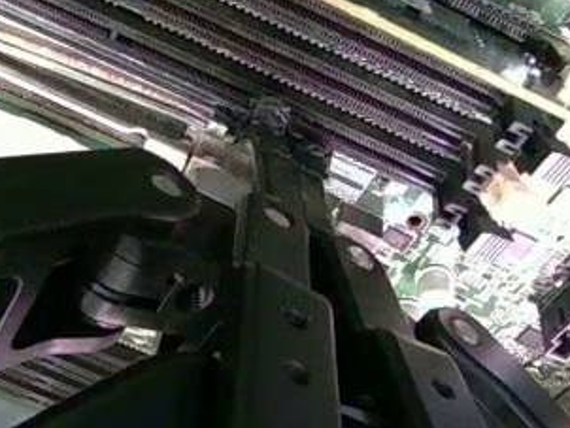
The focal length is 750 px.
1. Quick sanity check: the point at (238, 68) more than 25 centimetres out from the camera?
No.
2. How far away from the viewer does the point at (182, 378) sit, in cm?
8.3 centimetres.
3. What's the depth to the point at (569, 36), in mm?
136 millimetres.
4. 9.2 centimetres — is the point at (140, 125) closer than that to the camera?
No.
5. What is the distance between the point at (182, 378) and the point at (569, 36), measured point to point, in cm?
9.5 centimetres.
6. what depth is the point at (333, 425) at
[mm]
77 millimetres.
